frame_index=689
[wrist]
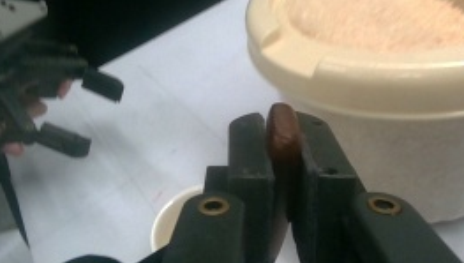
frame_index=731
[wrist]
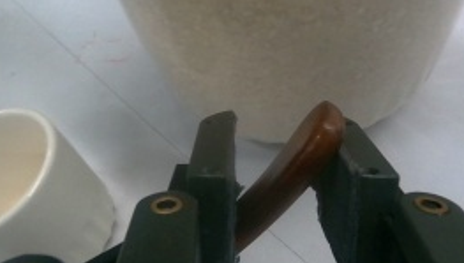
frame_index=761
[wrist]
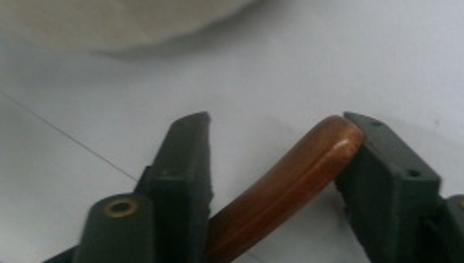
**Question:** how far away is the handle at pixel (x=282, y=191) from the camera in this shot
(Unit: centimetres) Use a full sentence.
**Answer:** Along the camera's viewing axis, the handle at pixel (x=282, y=191) is 8.2 cm out.

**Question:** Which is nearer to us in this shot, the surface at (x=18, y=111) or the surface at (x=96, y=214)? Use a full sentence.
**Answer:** Of the surface at (x=18, y=111) and the surface at (x=96, y=214), the camera is closer to the surface at (x=96, y=214).

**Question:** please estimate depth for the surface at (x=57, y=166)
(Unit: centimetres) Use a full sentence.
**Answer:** The depth at the surface at (x=57, y=166) is 13.3 cm.

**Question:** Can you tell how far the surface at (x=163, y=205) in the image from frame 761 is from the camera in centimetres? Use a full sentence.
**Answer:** From the look of it, the surface at (x=163, y=205) in the image from frame 761 is 7.2 cm from the camera.

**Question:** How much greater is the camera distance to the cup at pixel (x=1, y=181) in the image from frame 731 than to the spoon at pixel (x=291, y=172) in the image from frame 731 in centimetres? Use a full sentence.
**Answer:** Subtracting the depth of the spoon at pixel (x=291, y=172) in the image from frame 731 from that of the cup at pixel (x=1, y=181) in the image from frame 731 gives 10.9 cm.

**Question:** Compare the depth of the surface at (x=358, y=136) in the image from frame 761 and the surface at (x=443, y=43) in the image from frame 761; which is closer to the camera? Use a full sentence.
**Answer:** Depth-wise, of the surface at (x=358, y=136) in the image from frame 761 and the surface at (x=443, y=43) in the image from frame 761, the nearer is the surface at (x=358, y=136) in the image from frame 761.

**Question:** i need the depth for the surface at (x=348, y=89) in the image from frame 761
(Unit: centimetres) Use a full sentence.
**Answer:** Seen from the camera, the surface at (x=348, y=89) in the image from frame 761 lies at a depth of 12.2 cm.

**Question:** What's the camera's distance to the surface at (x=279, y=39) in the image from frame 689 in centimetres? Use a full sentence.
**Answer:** The surface at (x=279, y=39) in the image from frame 689 sits 21.4 cm from the camera.

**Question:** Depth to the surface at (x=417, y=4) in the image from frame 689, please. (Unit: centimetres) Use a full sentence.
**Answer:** The depth at the surface at (x=417, y=4) in the image from frame 689 is 24.7 cm.

